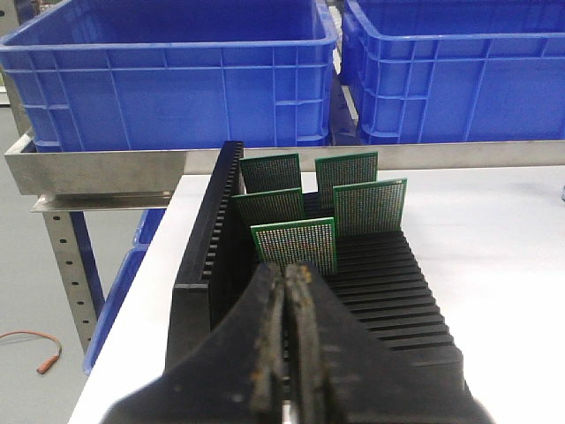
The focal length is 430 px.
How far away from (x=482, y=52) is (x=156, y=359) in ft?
1.588

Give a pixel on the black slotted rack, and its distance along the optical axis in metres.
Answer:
(388,282), 0.341 metres

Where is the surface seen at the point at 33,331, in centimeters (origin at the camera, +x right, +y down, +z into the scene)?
(-77.1, 42.4, 135.5)

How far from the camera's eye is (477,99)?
55.9 cm

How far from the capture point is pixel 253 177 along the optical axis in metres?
0.425

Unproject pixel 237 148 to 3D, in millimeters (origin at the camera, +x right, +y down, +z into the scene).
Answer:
(-46, -45, 433)

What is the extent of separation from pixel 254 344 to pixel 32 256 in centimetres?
190.7

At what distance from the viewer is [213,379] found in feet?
0.204

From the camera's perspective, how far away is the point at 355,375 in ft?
0.205

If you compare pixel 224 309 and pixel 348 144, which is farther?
pixel 348 144

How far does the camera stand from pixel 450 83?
548 millimetres

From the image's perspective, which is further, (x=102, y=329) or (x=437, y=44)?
(x=102, y=329)

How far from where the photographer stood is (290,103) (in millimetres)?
552

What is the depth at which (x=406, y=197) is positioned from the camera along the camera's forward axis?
0.531m

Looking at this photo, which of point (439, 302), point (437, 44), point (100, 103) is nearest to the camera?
point (439, 302)

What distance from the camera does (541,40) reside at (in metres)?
0.514

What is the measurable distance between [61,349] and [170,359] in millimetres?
1250

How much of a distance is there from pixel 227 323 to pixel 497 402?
0.273 metres
